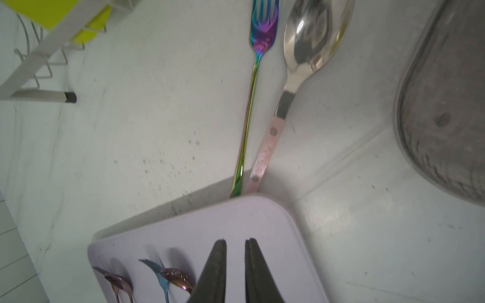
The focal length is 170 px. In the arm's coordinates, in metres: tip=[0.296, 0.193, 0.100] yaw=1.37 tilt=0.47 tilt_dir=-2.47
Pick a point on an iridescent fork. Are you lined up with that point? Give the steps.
Iridescent fork: pixel (263, 20)
Where the gripper would land: (267, 194)
Error right in the picture ≈ -0.008 m
Error up in the picture ≈ 0.144 m
Picture right, in the arm's axes = (cos(yaw), sin(yaw)) = (cos(1.37), sin(1.37)) = (0.199, 0.980)
Picture up, in the arm's axes = (-sin(yaw), cos(yaw)) = (-0.980, 0.199)
Move = error right × picture right + error up × picture up = -0.008 × (0.199, 0.980) + 0.144 × (-0.980, 0.199) = (-0.143, 0.021) m
Goal = tip + move = (0.296, 0.193) + (-0.143, 0.021) = (0.153, 0.214) m
Length of the move = √((-0.143)² + 0.021²) = 0.145 m
Lined up (within 0.02 m)? 0.145 ≥ 0.02, so no
